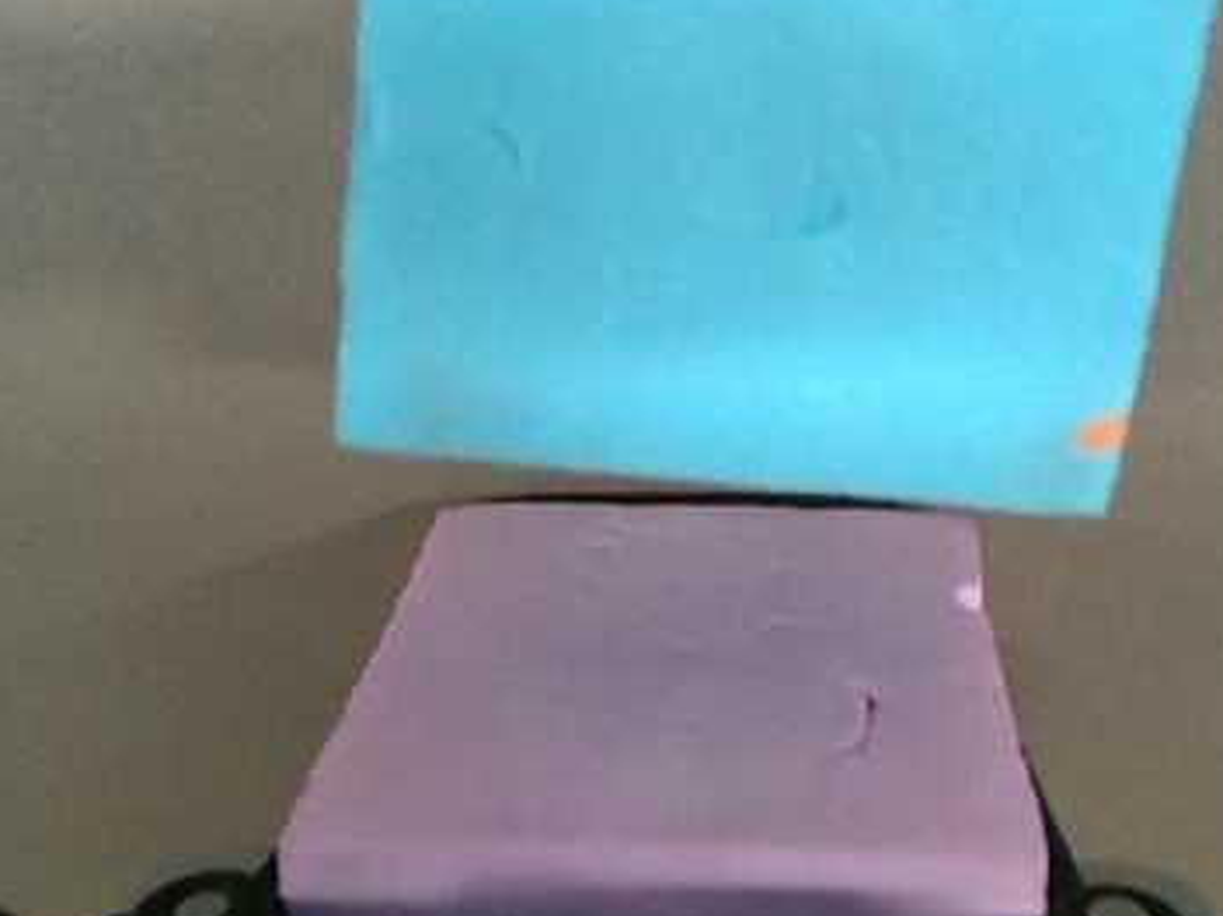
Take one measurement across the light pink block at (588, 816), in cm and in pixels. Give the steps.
Physical size ≈ 6.3 cm
Edge pixels: (290, 816), (1043, 816)
Apparent size = 1043 - 290 = 753 px
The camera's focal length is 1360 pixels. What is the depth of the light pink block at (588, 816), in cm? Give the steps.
Depth = focal length * physical size / apparent size = 1360 * 6.3 / 753 = 11.4 cm
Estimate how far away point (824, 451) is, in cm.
10.5
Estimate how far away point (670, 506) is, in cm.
15.6
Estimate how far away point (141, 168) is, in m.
0.151
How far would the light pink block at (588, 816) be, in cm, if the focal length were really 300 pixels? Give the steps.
Depth = focal length * physical size / apparent size = 300 * 6.3 / 753 = 2.5 cm
